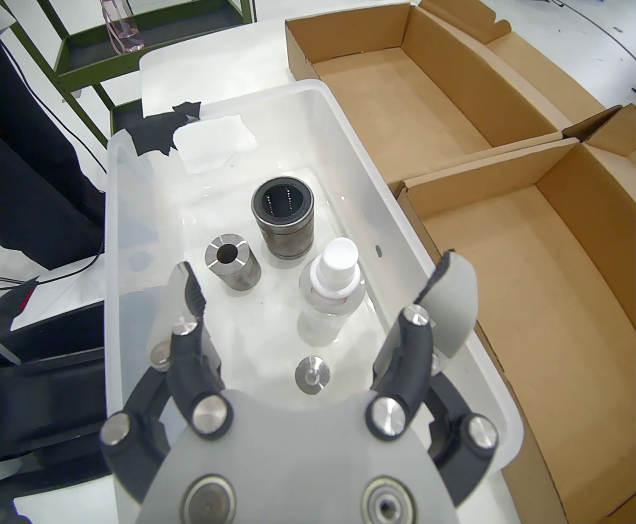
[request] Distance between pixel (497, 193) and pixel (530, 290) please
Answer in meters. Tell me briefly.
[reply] Going straight from pixel (497, 193) to pixel (530, 290) covers 0.113 m.
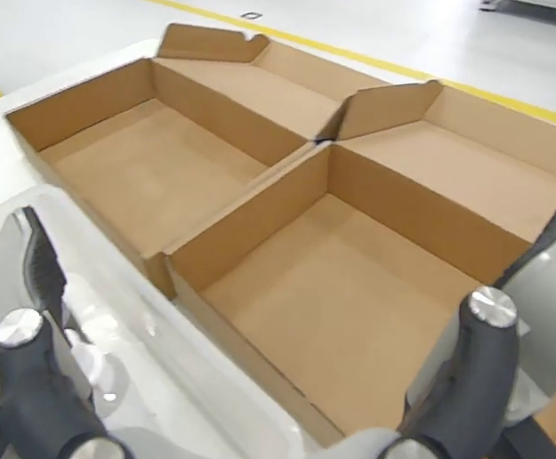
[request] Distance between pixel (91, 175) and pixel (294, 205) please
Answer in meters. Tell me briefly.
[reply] Going straight from pixel (91, 175) to pixel (294, 205) covers 0.257 m.
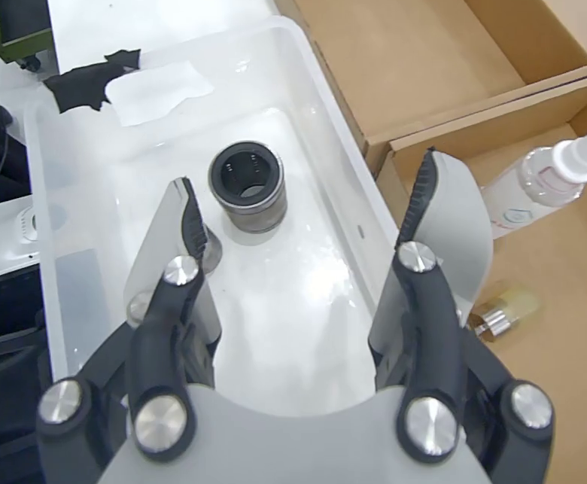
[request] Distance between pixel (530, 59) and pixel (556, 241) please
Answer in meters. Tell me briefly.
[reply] Going straight from pixel (530, 59) to pixel (556, 241) covers 0.174 m.
